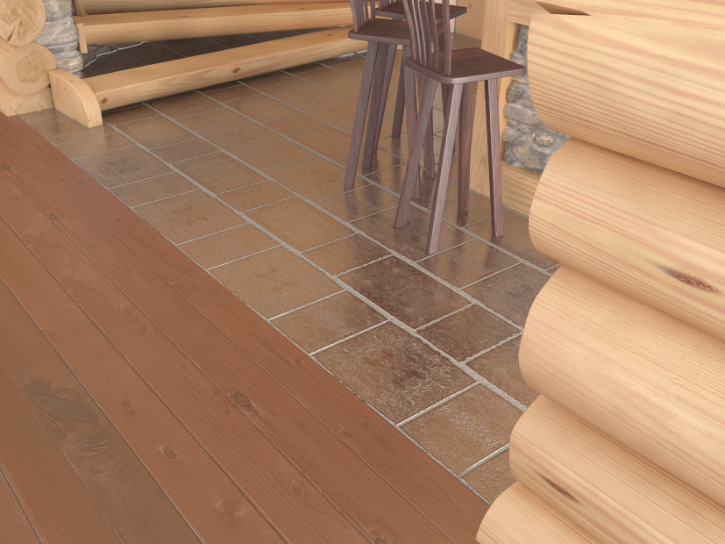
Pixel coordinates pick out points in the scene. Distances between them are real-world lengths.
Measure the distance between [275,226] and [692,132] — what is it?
274 cm

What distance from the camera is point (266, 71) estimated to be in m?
6.13

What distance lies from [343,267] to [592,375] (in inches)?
76.5

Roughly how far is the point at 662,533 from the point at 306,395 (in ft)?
4.46

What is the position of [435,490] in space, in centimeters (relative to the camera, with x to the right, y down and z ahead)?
(23, 69, 243)

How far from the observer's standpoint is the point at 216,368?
2.95 m

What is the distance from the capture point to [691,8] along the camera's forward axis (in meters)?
1.39

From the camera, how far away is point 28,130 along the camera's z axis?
508cm

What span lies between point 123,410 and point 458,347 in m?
1.30

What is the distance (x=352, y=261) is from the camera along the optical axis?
367cm

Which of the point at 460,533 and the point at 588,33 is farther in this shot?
the point at 460,533

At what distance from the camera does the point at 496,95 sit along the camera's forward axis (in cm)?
357

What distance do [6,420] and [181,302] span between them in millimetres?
899

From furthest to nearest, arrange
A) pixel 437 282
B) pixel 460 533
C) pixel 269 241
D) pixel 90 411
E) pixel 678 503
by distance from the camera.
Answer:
pixel 269 241 → pixel 437 282 → pixel 90 411 → pixel 460 533 → pixel 678 503

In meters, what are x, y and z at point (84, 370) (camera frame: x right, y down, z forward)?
(-1.05, 0.37, 2.91)

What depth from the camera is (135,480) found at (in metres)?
2.44

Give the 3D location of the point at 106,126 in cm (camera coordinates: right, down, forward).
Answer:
(-170, -96, 517)

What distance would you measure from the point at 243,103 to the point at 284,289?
2602 mm

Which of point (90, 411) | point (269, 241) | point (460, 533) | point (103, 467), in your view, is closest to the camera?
point (460, 533)

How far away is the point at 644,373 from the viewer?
1.71 metres

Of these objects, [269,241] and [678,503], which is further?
[269,241]

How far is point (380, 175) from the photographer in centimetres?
457

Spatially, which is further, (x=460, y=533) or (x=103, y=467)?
(x=103, y=467)
